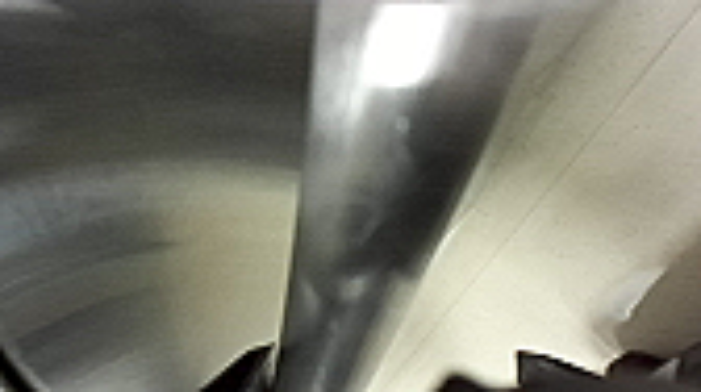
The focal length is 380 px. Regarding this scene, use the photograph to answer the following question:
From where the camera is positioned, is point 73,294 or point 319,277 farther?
point 73,294

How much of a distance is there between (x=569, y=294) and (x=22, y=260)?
0.896 metres

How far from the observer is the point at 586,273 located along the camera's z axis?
0.770 meters

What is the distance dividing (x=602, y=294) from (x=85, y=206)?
0.889 m

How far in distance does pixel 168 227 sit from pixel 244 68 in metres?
0.099

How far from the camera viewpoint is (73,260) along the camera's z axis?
0.599ft

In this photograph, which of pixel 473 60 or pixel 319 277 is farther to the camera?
pixel 319 277

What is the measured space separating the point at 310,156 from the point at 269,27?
75mm

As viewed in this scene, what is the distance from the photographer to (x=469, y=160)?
9.8 cm

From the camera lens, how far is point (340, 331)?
116 millimetres

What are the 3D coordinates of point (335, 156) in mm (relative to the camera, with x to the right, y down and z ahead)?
(-3, -9, 85)

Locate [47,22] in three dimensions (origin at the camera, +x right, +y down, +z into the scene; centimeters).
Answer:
(-8.7, -5.0, 10.9)

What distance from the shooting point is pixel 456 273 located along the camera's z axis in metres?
0.927

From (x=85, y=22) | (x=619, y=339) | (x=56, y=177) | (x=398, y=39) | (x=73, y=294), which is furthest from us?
(x=619, y=339)

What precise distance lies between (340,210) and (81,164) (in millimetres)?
125

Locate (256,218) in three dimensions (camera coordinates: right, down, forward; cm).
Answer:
(-5.5, 1.4, 22.2)

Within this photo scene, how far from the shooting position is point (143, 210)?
18.4 cm

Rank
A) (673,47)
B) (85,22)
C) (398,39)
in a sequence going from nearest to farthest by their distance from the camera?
(398,39), (85,22), (673,47)

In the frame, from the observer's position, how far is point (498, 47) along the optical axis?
3.24 inches

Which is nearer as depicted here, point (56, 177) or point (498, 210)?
point (56, 177)

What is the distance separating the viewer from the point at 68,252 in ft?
0.586

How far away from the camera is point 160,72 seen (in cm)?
14.0

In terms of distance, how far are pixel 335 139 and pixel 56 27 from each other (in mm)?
96
